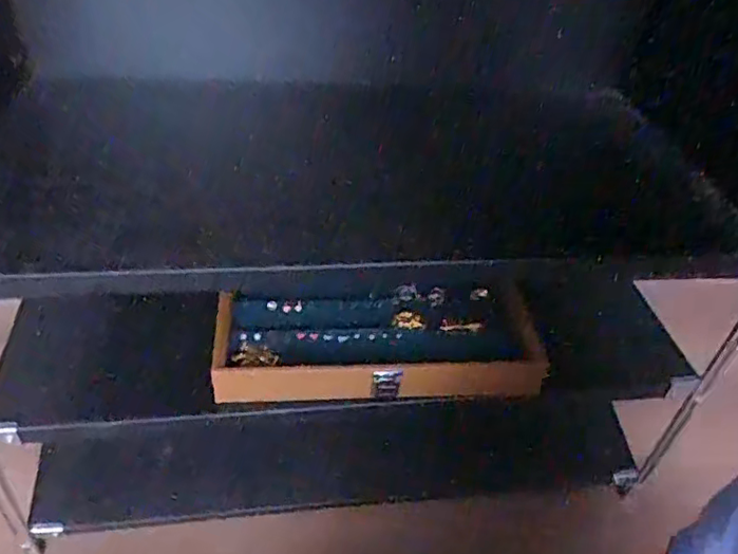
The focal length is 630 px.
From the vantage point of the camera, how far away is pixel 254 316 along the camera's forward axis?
0.747 meters

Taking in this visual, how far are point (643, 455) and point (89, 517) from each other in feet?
2.364

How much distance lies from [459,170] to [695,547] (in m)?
0.269

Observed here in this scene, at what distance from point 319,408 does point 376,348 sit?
0.329 ft

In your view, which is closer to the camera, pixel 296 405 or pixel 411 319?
pixel 296 405

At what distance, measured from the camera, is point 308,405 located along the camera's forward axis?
0.679 metres

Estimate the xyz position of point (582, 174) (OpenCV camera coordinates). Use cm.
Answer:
(16.8, -8.0, 49.7)

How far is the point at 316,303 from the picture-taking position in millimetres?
731

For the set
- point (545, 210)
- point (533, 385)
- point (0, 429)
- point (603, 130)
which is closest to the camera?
point (603, 130)

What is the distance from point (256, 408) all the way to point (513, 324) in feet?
1.021

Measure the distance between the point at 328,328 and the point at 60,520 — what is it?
1.284 feet

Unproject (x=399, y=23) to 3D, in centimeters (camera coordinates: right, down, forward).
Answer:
(1.3, -10.9, 27.0)

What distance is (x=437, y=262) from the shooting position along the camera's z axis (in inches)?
22.51

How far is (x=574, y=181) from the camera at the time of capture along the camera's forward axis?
50.1cm

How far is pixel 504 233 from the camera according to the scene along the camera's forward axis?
0.547 metres

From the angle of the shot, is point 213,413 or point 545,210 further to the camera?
point 213,413

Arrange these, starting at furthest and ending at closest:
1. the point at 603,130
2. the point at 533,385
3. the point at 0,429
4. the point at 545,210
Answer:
the point at 533,385 → the point at 0,429 → the point at 545,210 → the point at 603,130

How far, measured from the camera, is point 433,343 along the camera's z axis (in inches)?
29.36

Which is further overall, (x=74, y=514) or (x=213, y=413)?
(x=74, y=514)

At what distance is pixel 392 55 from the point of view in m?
0.308

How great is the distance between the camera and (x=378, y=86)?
0.348 metres

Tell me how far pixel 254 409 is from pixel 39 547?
1.142ft

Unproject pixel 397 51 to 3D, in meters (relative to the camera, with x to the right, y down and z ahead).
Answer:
(0.014, -0.108, 0.303)
